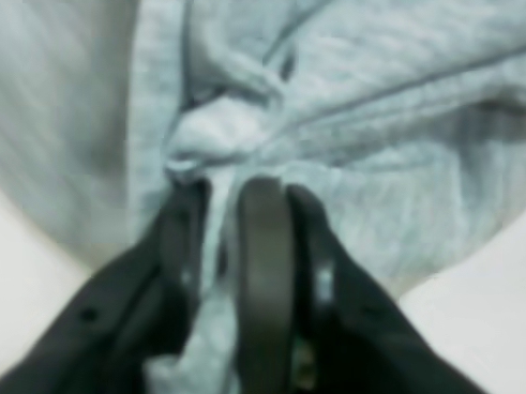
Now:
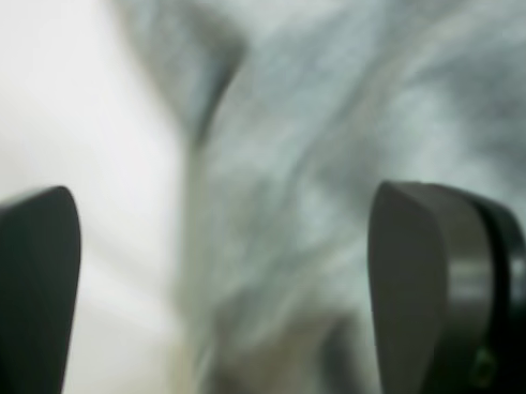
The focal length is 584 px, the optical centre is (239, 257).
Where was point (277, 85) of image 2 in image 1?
out of view
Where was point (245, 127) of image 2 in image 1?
out of view
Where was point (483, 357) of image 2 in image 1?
on the gripper
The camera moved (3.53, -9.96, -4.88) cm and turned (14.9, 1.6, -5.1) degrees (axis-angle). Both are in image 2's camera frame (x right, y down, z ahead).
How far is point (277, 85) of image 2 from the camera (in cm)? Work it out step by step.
Match in image 1: out of view, so can't triangulate
Estimated depth ~ 20.2 cm
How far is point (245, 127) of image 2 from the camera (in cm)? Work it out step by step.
Match in image 1: out of view, so can't triangulate
Estimated depth ~ 20.7 cm
